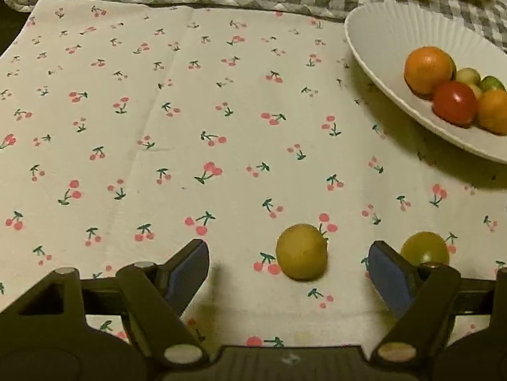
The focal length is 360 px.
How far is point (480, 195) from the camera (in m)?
0.231
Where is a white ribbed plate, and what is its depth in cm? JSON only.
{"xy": [397, 38], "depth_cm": 31.3}
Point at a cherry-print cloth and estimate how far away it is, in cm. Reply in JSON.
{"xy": [147, 136], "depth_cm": 22.1}
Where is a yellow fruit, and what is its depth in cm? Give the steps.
Position in the image: (302, 258)
Opposite edges: (301, 223), (301, 281)
Apparent size = 281 - 223 = 58 px
True size: about 2.9 cm
Depth = focal length * true size / apparent size = 360 * 2.9 / 58 = 18.0 cm
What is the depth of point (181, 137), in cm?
22.7
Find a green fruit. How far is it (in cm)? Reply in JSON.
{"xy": [423, 248], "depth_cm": 17.3}
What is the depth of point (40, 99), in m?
0.226
